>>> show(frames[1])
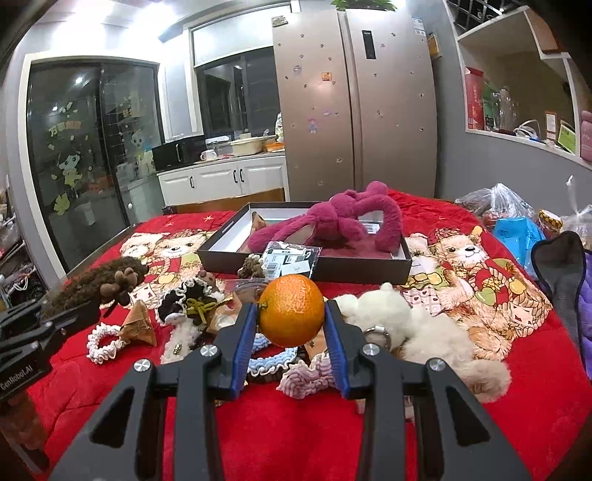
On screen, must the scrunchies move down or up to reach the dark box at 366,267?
Up.
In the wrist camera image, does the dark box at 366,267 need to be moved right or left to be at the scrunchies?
Left.
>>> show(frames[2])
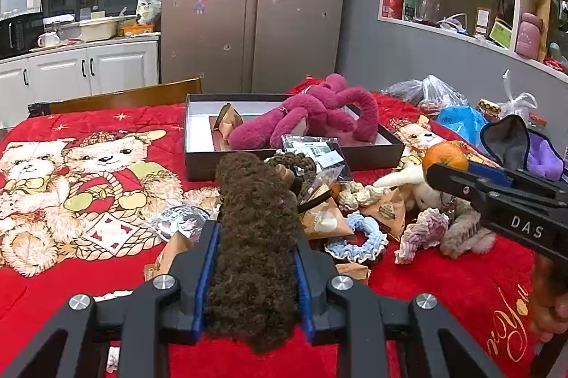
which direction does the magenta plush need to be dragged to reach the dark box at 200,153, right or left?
Left.
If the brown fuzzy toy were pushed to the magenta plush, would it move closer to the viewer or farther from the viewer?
Farther.
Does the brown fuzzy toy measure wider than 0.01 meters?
Yes.
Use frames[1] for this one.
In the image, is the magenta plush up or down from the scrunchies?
Up.
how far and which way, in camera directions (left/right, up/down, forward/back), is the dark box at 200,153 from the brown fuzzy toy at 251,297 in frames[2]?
0.058 meters left, 0.041 meters up and 0.243 meters forward.
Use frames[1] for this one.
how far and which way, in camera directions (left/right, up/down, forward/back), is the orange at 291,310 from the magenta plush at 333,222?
0.064 meters left, 0.067 meters down and 0.238 meters back.
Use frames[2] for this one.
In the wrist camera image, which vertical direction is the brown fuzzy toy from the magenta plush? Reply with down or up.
Down.
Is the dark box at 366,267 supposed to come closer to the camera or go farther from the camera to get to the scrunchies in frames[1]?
Closer.
